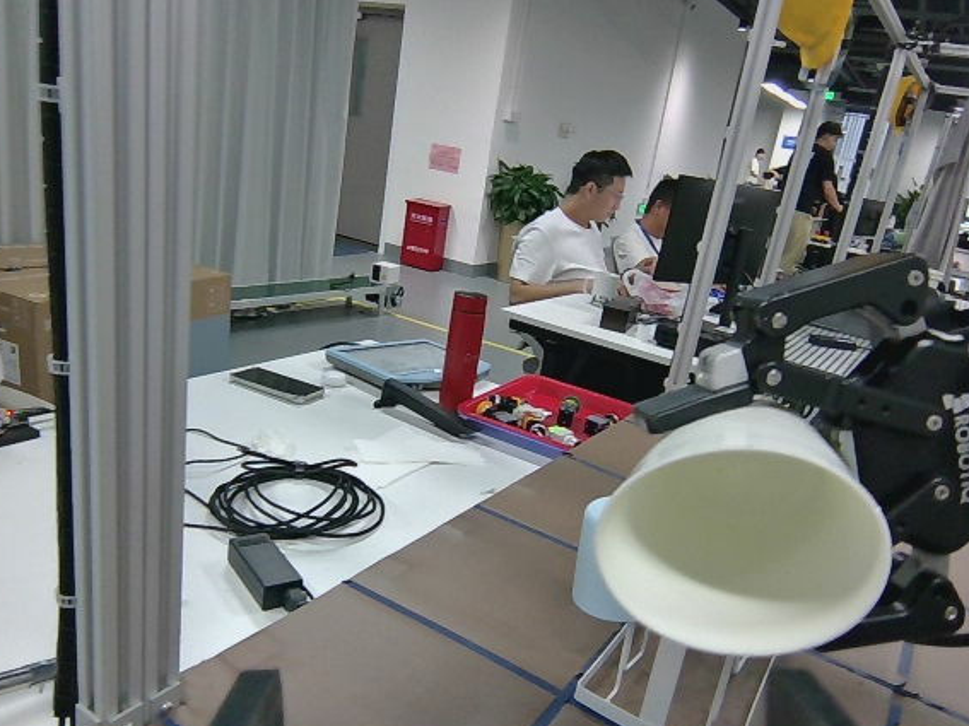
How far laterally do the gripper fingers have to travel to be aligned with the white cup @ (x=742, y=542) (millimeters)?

Probably 78 millimeters to the right.

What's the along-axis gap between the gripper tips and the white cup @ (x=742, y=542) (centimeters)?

It's 10.8 centimeters.

